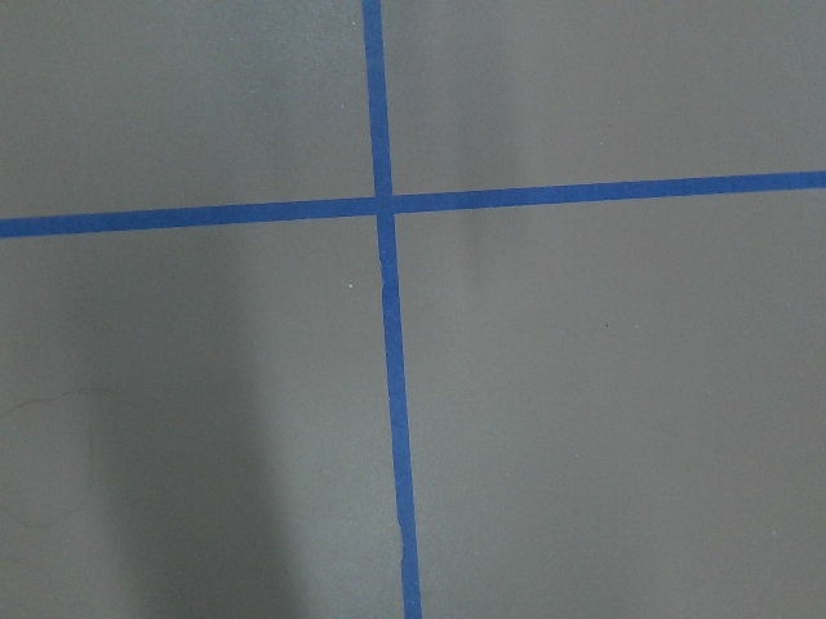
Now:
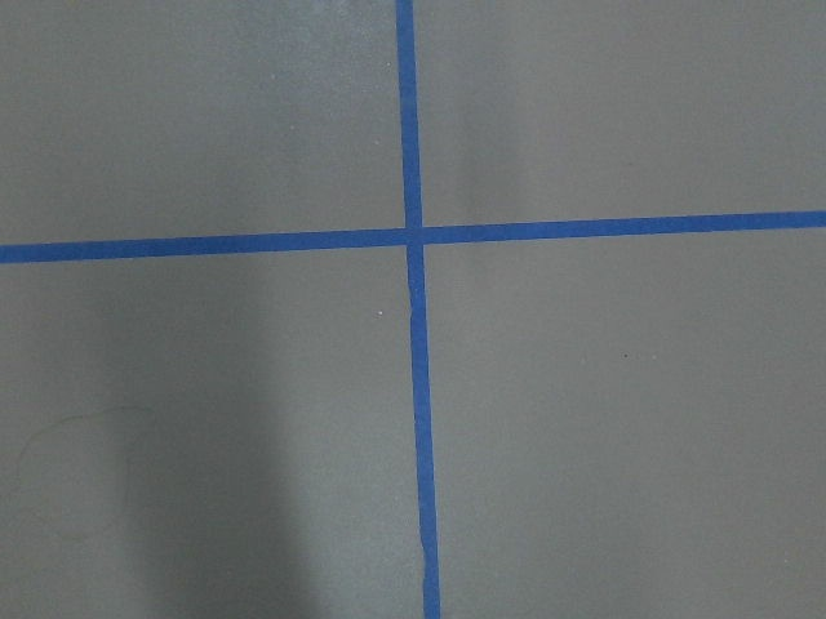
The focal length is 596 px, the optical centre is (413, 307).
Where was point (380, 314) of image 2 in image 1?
[350, 287]
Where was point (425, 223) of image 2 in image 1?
[395, 191]
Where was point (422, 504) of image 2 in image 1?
[399, 483]
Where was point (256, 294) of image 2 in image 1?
[220, 269]
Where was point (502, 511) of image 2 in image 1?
[482, 488]
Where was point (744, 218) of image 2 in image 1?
[729, 180]
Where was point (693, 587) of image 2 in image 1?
[680, 562]
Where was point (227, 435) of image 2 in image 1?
[194, 415]
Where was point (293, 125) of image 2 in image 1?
[254, 90]
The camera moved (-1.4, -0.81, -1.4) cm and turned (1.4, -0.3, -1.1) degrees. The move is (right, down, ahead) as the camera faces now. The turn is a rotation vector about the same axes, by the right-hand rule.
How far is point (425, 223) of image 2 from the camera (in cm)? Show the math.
Same point in image 1: (395, 191)
Lens distortion: small
Without the rotation = (395, 191) rotated by (-1.4, 0.3, 1.1) degrees = (400, 206)
Parallax in x = 400 - 425 = -25 px
Pixels from centre = 400 - 413 = -13 px
Depth = (focal length * move right - pixels from centre * move ahead) / parallax = (596 * (-1.4) - (-13) * (-1.4)) / (-25) = (-834.4 - 18.2) / (-25) = -852.6 / (-25) = 34.1 cm
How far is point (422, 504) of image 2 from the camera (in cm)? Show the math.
Same point in image 1: (399, 483)
Lens distortion: small
Without the rotation = (399, 483) rotated by (-1.4, 0.3, 1.1) degrees = (398, 499)
Parallax in x = 398 - 422 = -24 px
Pixels from centre = 398 - 413 = -15 px
Depth = (focal length * move right - pixels from centre * move ahead) / parallax = (596 * (-1.4) - (-15) * (-1.4)) / (-24) = (-834.4 - 21) / (-24) = -855.4 / (-24) = 35.6 cm
